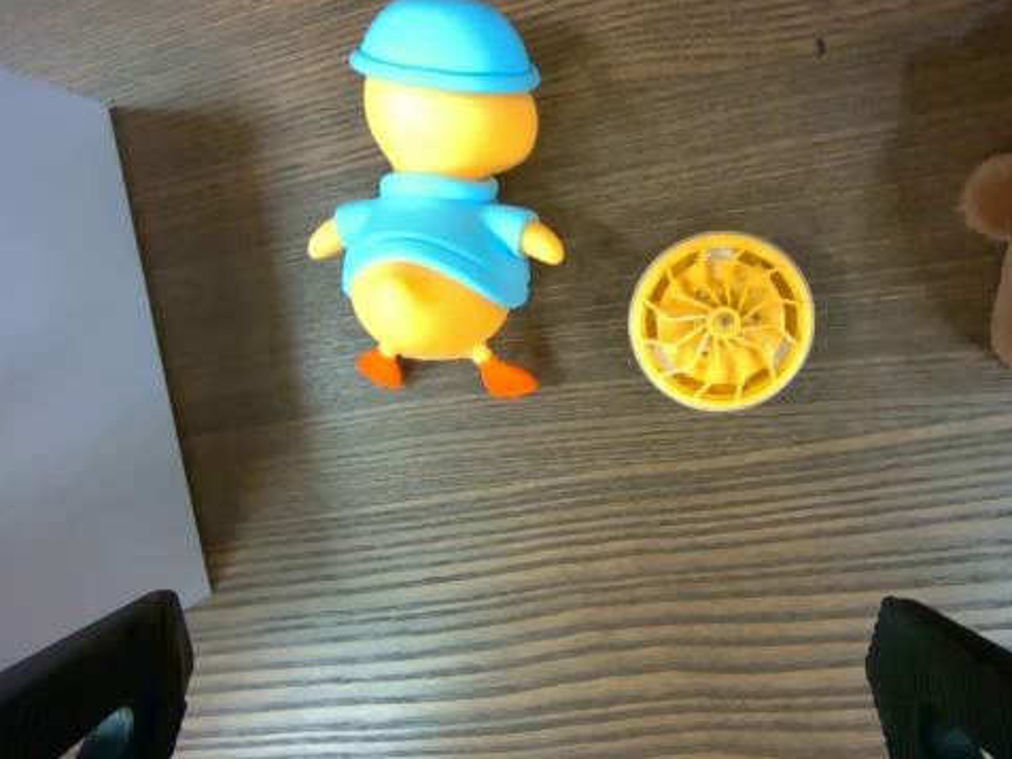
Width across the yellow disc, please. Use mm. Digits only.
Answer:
52
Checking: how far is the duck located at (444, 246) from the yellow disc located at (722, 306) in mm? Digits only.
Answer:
79
